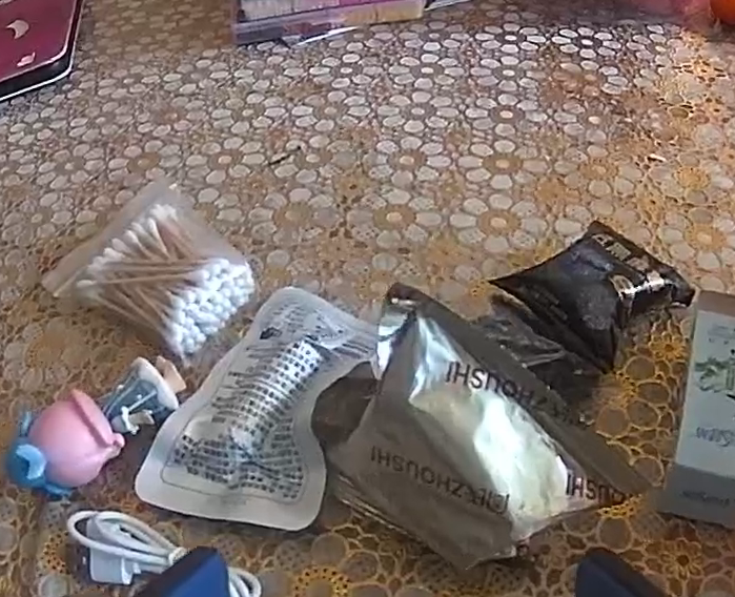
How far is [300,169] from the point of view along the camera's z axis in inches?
15.90

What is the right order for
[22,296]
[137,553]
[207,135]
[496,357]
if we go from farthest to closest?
1. [207,135]
2. [22,296]
3. [137,553]
4. [496,357]

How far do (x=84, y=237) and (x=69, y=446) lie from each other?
0.503ft

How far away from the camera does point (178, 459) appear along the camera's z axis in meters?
0.278

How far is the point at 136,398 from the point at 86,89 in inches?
11.82

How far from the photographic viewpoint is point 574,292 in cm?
28.6

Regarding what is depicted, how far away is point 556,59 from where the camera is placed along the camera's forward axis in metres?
0.464

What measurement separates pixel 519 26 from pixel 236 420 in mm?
348

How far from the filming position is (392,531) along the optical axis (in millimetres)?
260

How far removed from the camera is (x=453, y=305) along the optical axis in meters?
0.329

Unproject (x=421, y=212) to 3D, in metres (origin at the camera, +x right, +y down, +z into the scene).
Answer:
(0.025, -0.041, 0.371)

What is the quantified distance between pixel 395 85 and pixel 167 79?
5.98 inches

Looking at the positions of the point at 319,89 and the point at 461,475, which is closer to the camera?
the point at 461,475

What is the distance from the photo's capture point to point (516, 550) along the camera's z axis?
0.785ft

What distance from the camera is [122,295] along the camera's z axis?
335 mm

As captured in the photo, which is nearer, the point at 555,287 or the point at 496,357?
the point at 496,357

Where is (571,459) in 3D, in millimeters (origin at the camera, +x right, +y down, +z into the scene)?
(61, 48, 227)

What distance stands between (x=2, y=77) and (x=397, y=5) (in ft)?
0.905

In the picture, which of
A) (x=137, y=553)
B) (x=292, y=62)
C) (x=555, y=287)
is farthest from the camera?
(x=292, y=62)

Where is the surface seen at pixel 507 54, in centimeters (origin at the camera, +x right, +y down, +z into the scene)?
(8.6, -15.5, 47.1)

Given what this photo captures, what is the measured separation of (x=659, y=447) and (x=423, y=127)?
0.735ft

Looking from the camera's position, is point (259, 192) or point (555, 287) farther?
point (259, 192)

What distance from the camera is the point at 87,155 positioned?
440mm
